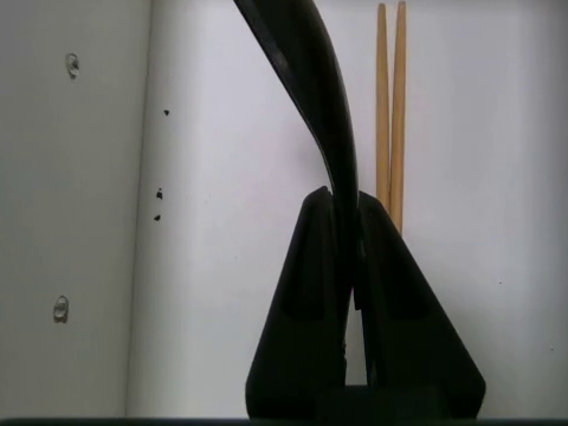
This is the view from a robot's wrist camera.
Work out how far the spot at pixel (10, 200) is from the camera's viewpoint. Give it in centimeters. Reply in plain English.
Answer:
The camera sees the spot at pixel (10, 200) at a depth of 13.5 cm.
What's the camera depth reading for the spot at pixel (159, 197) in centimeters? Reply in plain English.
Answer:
From the lens, the spot at pixel (159, 197) is about 22.5 cm away.
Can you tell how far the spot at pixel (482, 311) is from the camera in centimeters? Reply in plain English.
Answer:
From the lens, the spot at pixel (482, 311) is about 19.4 cm away.
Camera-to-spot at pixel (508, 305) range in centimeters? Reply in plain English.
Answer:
In camera coordinates, the spot at pixel (508, 305) has a depth of 19.0 cm.
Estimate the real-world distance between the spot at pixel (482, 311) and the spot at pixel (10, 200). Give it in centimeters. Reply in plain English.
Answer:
The distance from the spot at pixel (482, 311) to the spot at pixel (10, 200) is 21.1 cm.
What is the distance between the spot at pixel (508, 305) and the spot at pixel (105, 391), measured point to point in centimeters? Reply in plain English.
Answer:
As the crow flies, the spot at pixel (508, 305) to the spot at pixel (105, 391) is 20.5 cm.
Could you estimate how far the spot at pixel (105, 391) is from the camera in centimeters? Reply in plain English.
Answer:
The depth of the spot at pixel (105, 391) is 19.3 cm.
